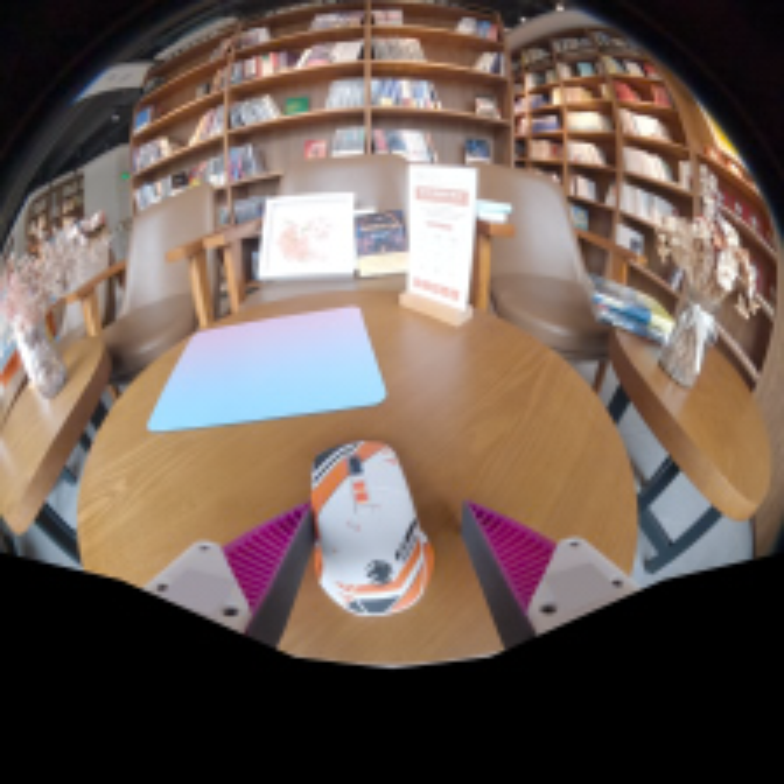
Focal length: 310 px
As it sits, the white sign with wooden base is 198 mm tall.
